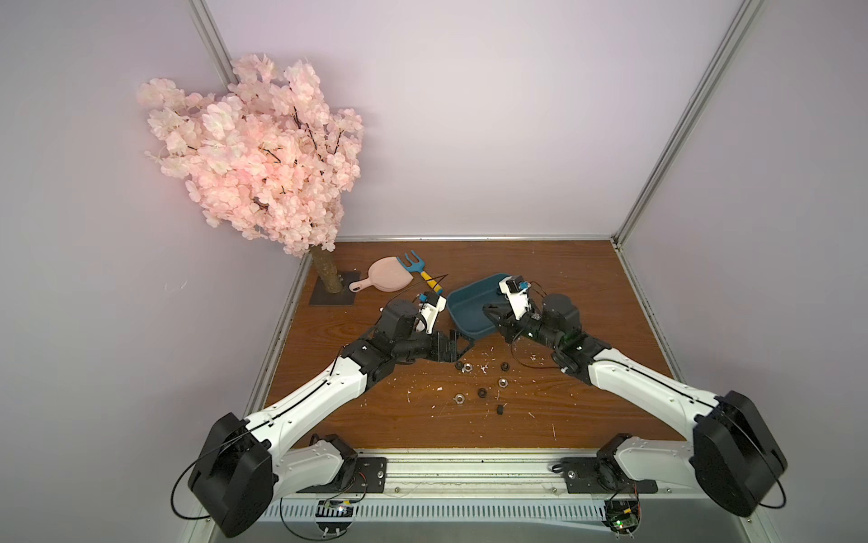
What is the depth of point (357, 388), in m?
0.549
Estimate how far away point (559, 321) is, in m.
0.623
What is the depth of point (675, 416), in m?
0.461
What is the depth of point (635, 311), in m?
1.053
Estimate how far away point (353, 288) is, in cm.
106.0
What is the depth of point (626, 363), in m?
0.553
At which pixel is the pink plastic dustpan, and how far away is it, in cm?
(386, 274), 113.5 cm
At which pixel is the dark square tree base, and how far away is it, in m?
(346, 296), 1.073 m
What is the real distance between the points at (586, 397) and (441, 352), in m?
0.448
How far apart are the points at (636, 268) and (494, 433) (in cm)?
81.0
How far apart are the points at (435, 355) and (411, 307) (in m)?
0.121
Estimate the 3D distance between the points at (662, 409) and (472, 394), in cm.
47.4
